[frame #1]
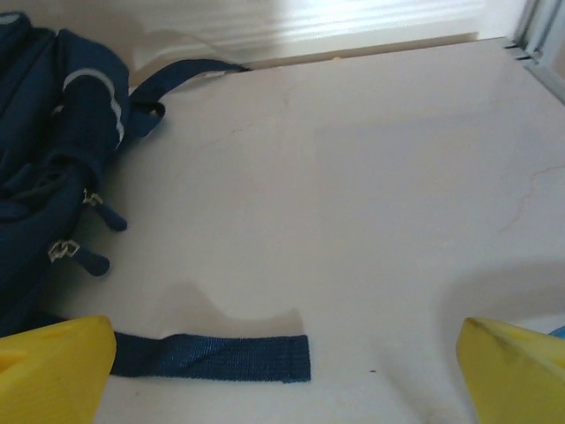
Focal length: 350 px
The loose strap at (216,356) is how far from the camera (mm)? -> ~188 mm
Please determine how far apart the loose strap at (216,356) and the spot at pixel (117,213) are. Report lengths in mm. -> ~142 mm
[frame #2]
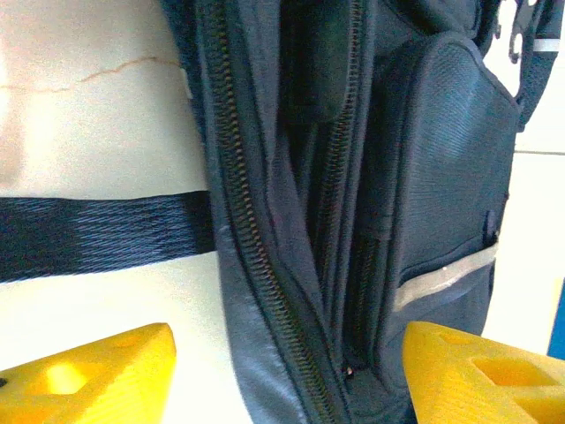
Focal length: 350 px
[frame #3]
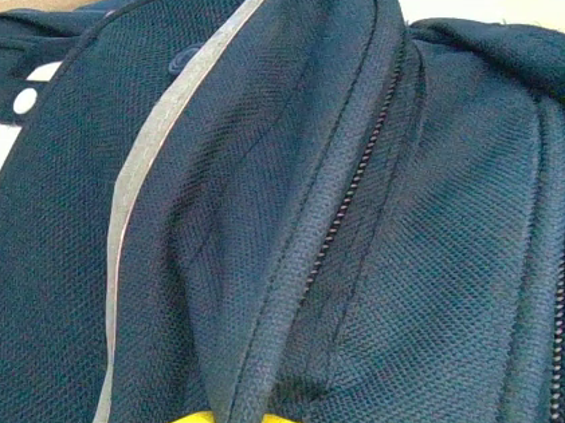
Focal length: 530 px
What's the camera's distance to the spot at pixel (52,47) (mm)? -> ~334 mm
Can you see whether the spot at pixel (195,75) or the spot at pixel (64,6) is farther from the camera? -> The spot at pixel (64,6)
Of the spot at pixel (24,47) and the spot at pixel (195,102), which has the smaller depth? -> The spot at pixel (195,102)
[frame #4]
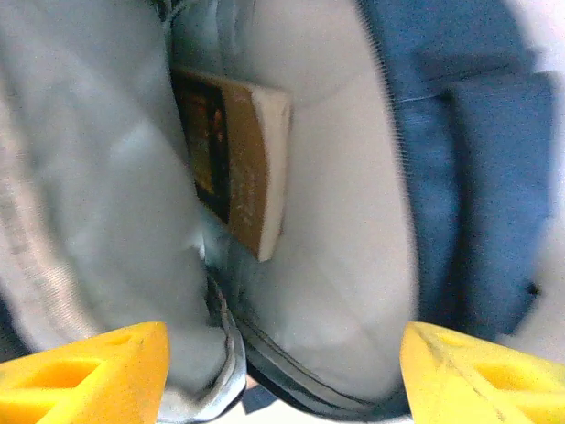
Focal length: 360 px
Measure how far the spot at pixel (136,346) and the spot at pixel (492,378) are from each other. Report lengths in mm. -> ~74 mm
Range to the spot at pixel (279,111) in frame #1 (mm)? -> ~358 mm
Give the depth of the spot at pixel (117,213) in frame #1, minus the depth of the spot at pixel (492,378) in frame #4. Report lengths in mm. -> 194 mm
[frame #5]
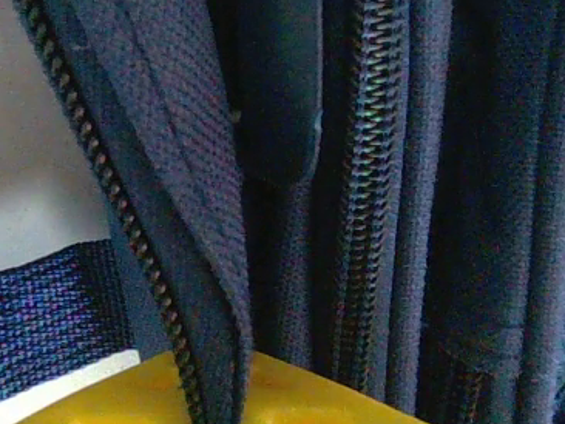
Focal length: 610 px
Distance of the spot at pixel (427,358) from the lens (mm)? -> ~129 mm
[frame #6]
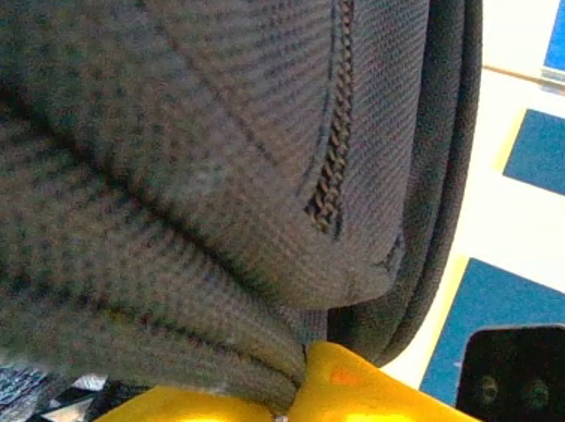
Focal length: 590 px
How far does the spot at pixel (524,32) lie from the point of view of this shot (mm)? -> ~658 mm
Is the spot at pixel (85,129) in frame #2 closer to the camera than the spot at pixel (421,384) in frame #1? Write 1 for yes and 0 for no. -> 1
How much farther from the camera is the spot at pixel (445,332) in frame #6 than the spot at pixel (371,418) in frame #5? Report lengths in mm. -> 635 mm
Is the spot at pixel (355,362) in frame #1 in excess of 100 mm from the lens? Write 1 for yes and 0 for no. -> 1
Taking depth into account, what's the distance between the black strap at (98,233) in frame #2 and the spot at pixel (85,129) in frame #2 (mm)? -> ~33 mm
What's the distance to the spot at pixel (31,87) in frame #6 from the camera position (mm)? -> ~51 mm
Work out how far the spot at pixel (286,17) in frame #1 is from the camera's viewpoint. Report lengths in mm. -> ~405 mm
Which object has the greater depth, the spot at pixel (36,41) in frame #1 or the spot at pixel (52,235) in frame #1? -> The spot at pixel (36,41) in frame #1
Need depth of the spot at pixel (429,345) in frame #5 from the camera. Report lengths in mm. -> ~128 mm
